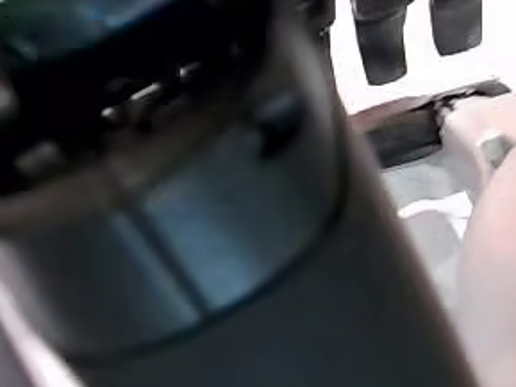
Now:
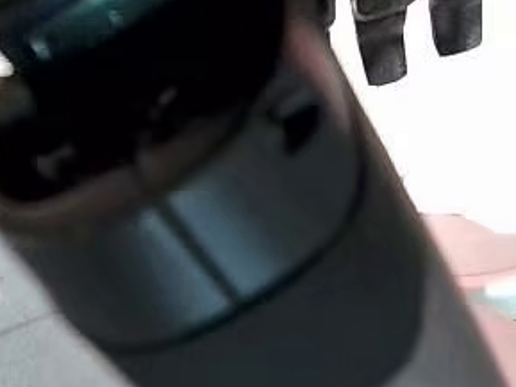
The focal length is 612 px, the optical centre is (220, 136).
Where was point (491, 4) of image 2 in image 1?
hidden
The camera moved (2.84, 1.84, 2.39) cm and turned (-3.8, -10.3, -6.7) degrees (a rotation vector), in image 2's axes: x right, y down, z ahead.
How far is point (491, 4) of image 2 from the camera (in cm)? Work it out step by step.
In image 1: hidden, so can't triangulate
Estimated depth ≈ 56.8 cm
